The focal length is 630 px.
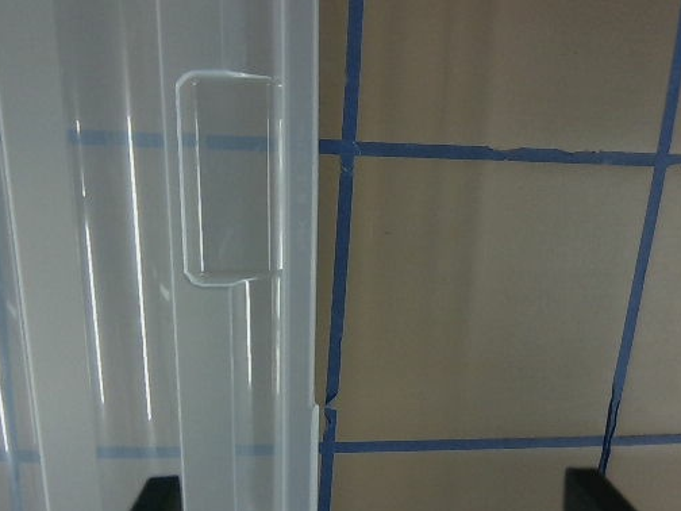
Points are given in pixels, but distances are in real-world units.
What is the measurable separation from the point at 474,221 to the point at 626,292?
0.468 ft

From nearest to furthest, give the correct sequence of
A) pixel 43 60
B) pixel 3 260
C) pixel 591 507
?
pixel 591 507 → pixel 43 60 → pixel 3 260

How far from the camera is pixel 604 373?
523 millimetres

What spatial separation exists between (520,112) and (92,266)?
0.323 m

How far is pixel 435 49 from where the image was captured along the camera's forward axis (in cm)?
43.1

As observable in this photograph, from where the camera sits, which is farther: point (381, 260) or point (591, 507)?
point (381, 260)

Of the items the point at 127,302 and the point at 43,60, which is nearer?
the point at 43,60

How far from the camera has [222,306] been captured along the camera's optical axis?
0.461m

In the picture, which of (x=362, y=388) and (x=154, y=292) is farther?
(x=362, y=388)

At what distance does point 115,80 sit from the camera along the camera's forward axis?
1.337 ft

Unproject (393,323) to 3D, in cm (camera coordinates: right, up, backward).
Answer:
(4.1, -5.3, -48.4)

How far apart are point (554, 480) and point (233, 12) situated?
1.497 feet

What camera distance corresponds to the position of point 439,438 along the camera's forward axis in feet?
1.702

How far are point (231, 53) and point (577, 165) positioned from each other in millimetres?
261

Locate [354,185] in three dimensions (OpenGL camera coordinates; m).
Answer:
(0.010, 0.050, -0.450)

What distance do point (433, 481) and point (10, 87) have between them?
0.437 m

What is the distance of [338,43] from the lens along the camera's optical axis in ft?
1.382

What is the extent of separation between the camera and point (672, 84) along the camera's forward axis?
46.2cm

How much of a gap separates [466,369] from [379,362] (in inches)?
2.84

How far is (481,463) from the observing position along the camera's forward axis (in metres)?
0.531

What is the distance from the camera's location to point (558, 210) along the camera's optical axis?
47.7cm

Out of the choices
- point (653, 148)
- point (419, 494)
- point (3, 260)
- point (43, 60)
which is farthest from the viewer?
point (419, 494)

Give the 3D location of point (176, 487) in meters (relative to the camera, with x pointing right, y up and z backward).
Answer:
(-0.037, -0.052, -0.140)
